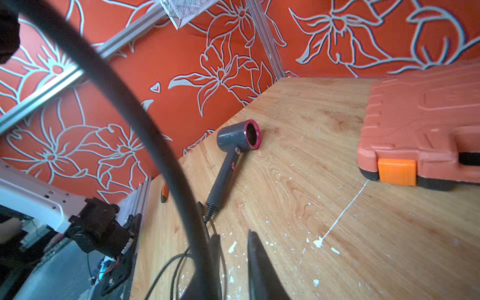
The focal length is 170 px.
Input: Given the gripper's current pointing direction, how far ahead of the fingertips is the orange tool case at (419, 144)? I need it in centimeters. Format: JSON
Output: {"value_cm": 11.6}
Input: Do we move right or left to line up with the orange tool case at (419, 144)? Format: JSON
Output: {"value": "right"}
